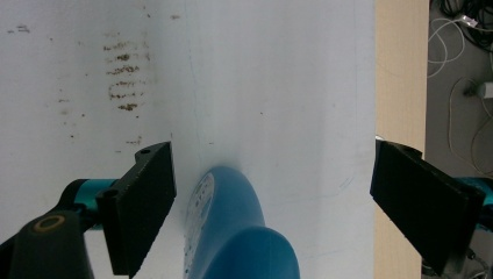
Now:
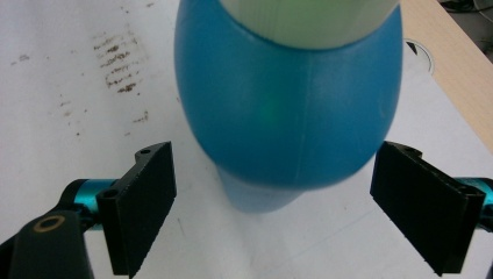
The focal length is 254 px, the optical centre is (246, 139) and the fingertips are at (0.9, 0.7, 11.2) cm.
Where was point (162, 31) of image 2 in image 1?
[177, 56]
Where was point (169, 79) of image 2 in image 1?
[169, 112]
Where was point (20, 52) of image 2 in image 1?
[19, 20]
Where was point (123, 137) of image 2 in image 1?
[114, 153]
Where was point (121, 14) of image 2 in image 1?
[141, 16]
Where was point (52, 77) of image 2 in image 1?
[54, 65]
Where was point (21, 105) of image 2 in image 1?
[17, 85]
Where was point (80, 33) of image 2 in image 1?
[92, 22]
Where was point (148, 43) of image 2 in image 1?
[160, 65]
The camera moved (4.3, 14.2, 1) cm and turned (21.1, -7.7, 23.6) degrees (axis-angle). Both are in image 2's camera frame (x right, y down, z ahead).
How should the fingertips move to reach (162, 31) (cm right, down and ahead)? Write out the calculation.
Same point in image 1: (177, 56)
Lens distortion: small
Corrected for the turn = (177, 56) rotated by (-21.1, 7.7, -23.6) degrees = (206, 176)
Parallax in y = 176 - 31 = 145 px
Pixels from centre = 176 - 139 = 37 px
Depth = (focal length * move down - pixels from centre * move ahead) / parallax = (254 * 14.2 - 37 * 1) / 145 = (3606.8 - 37) / 145 = 3569.8 / 145 = 24.6 cm
Right of the camera = (x - centre x) * depth / focal length = (162 - 246) * 24.6 / 254 = -8.1 cm
Down from the camera = (y - centre y) * depth / focal length = (31 - 139) * 24.6 / 254 = -10.5 cm
Offset = (right, down, depth) - fingertips = (-8.1, -10.5, 24.6) - (0.9, 0.7, 11.2) = (-9.0, -11.2, 13.4) cm
Between the fingers? no
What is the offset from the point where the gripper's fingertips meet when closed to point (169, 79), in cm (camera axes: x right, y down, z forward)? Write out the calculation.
Same point in image 1: (169, 112)
Lens distortion: small
Corrected for the turn = (169, 112) rotated by (-21.1, 7.7, -23.6) degrees = (217, 231)
Parallax in y = 231 - 79 = 152 px
Pixels from centre = 231 - 139 = 92 px
Depth = (focal length * move down - pixels from centre * move ahead) / parallax = (254 * 14.2 - 92 * 1) / 152 = (3606.8 - 92) / 152 = 3514.8 / 152 = 23.1 cm
Right of the camera = (x - centre x) * depth / focal length = (169 - 246) * 23.1 / 254 = -7.0 cm
Down from the camera = (y - centre y) * depth / focal length = (79 - 139) * 23.1 / 254 = -5.5 cm
Offset = (right, down, depth) - fingertips = (-7.0, -5.5, 23.1) - (0.9, 0.7, 11.2) = (-7.9, -6.2, 11.9) cm
Between the fingers? no
